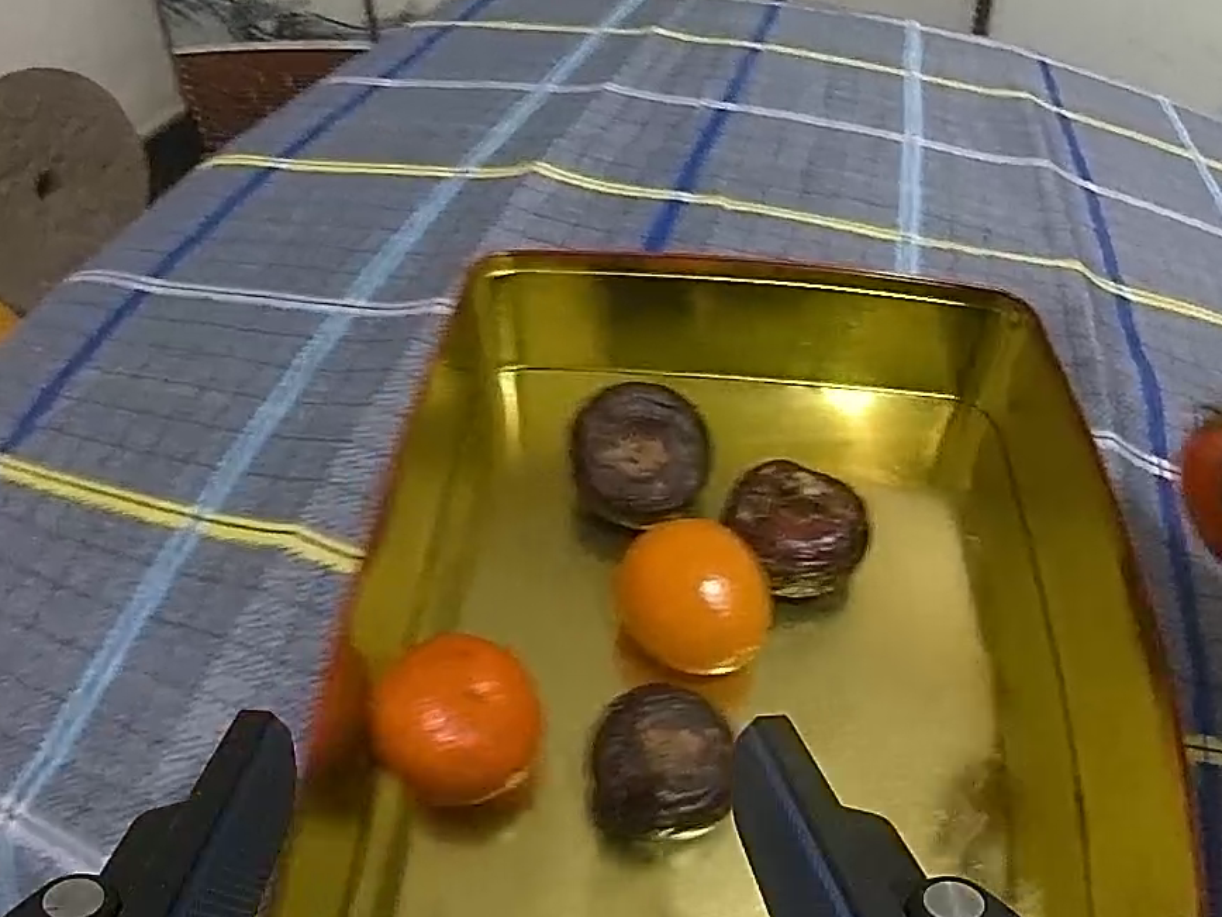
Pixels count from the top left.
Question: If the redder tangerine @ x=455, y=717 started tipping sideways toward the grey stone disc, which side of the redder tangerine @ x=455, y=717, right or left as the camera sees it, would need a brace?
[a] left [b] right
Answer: [a] left

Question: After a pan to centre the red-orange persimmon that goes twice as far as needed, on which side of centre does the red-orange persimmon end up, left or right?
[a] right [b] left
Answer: [b] left

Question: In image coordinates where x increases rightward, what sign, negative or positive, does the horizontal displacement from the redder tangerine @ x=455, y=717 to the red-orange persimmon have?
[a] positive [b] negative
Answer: [a] positive

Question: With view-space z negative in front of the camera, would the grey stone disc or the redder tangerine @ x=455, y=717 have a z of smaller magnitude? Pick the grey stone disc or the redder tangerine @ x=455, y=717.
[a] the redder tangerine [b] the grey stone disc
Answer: [a] the redder tangerine

